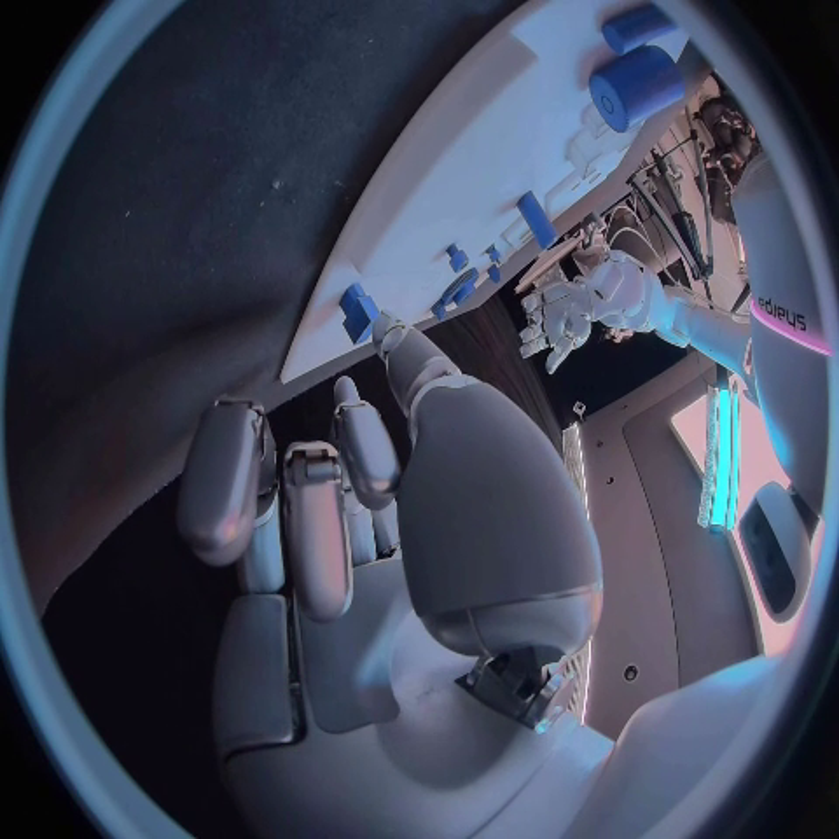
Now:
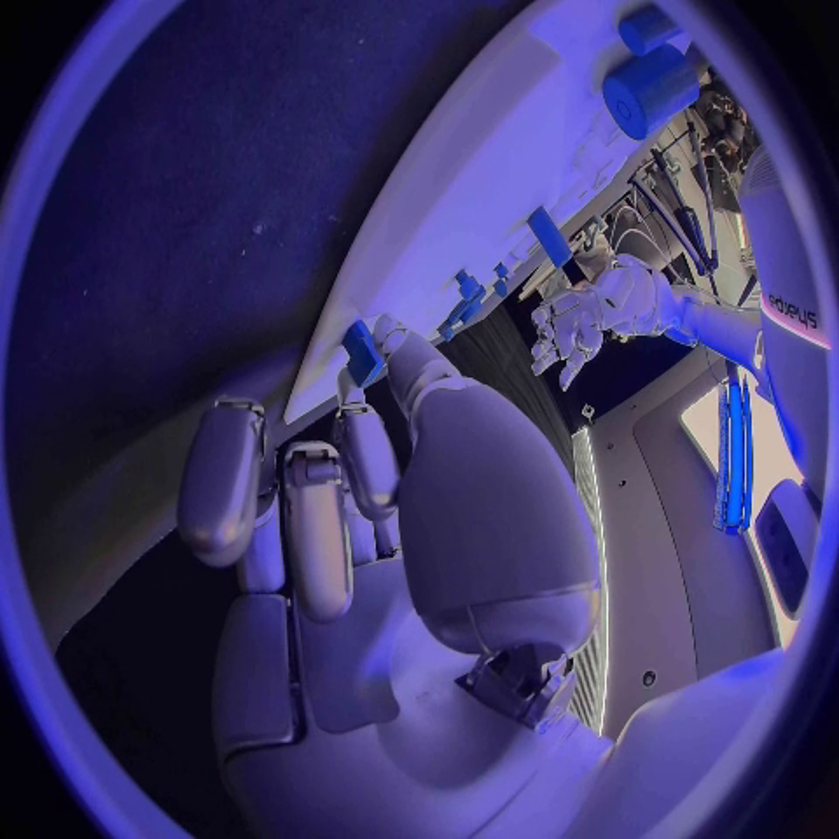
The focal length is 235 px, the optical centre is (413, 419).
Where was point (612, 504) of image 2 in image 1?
[599, 500]
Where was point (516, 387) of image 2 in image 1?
[507, 375]
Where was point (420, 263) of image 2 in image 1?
[413, 229]
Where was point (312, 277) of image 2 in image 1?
[316, 235]
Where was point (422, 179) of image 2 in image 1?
[416, 154]
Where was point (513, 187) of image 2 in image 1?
[500, 169]
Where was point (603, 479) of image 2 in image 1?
[592, 476]
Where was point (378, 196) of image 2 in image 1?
[378, 168]
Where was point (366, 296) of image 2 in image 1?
[364, 255]
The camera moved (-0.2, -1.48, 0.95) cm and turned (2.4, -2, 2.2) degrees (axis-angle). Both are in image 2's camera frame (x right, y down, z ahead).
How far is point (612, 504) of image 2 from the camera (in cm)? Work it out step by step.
In image 1: (599, 500)
Lens distortion: too large to triangulate
Estimated depth ≈ 143.0 cm
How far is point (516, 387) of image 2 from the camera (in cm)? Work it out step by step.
In image 1: (507, 375)
Lens distortion: small
Corrected for the turn = (507, 375) rotated by (-2.4, 2, -2.2) degrees = (514, 381)
Shift in y = 381 − 387 = -6 px, too small to triangulate
Estimated depth ≈ 176.0 cm
